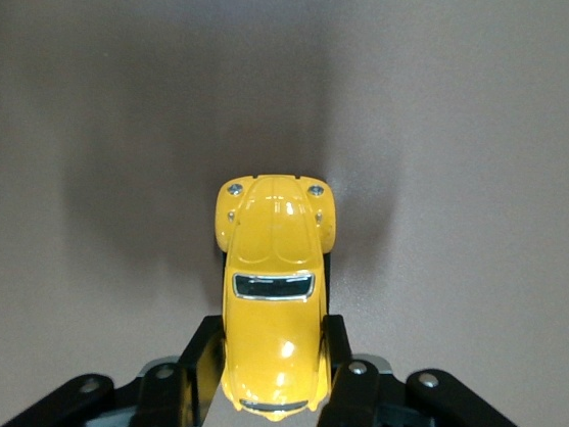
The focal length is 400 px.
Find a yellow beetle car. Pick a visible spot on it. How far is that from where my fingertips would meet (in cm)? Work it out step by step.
Where the fingertips would meet: at (274, 333), depth ≈ 16.4 cm
Yellow beetle car: at (274, 219), depth ≈ 13.7 cm
Forward = object depth − fingertip depth = 13.7 − 16.4 = -2.7 cm
Right of the fingertips ≈ 0.2 cm
Down from the fingertips ≈ -5.0 cm
Distance = √(forward² + right² + down²) = √((-2.7)² + 0.2² + (-5.0)²) = 5.7 cm
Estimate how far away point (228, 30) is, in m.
0.153
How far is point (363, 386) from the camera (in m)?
0.105
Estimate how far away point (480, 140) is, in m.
0.163
